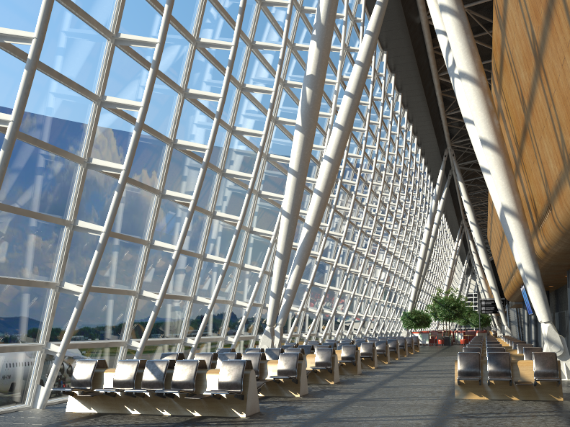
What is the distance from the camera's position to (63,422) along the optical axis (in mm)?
9202

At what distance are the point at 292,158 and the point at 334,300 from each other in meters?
15.2

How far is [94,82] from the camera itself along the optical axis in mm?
11417

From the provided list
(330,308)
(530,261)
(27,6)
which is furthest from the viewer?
(330,308)

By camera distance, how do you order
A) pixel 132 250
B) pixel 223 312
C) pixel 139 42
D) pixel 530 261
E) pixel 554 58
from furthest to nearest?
pixel 223 312 → pixel 530 261 → pixel 132 250 → pixel 139 42 → pixel 554 58

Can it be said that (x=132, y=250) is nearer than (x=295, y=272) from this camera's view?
Yes

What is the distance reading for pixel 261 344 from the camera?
702 inches

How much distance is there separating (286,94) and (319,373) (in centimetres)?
893

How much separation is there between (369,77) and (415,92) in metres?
8.87

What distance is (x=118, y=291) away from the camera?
13.0 m

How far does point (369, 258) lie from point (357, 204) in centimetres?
611

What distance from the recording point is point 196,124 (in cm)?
1507

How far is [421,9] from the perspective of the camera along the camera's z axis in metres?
27.5

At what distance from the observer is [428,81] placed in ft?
115

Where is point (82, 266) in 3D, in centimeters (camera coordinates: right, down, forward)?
(-378, 100, 1187)

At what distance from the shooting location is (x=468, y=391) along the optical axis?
1164 centimetres

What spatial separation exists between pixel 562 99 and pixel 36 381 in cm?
958

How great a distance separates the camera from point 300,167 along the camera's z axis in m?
17.2

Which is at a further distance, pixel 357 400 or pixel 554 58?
pixel 357 400

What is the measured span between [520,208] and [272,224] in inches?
322

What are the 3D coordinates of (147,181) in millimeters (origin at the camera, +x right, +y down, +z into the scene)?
(-2872, -659, 13494)

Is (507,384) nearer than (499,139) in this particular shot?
Yes

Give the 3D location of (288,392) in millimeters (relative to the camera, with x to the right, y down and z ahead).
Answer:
(71, 3587, 12414)
